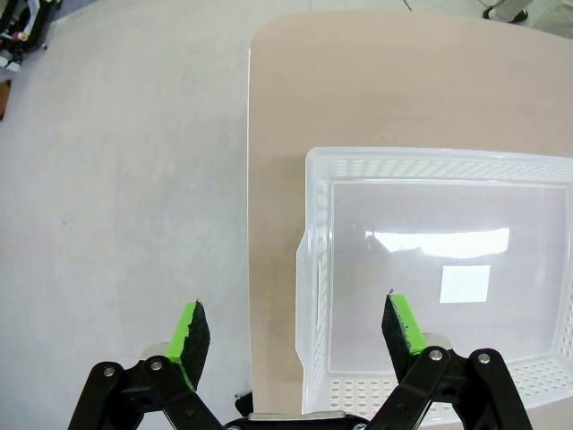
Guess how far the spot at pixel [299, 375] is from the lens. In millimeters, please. Roughly 296 millimeters.
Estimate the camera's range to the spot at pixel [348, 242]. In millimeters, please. Roughly 287 millimeters.
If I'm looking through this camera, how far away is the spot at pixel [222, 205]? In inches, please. Roughly 48.4 inches.
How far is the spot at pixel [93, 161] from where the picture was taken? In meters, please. Roughly 1.325 meters.
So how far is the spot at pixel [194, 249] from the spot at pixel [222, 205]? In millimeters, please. Roughly 210 millimeters.
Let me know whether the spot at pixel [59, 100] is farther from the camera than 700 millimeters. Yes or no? Yes.
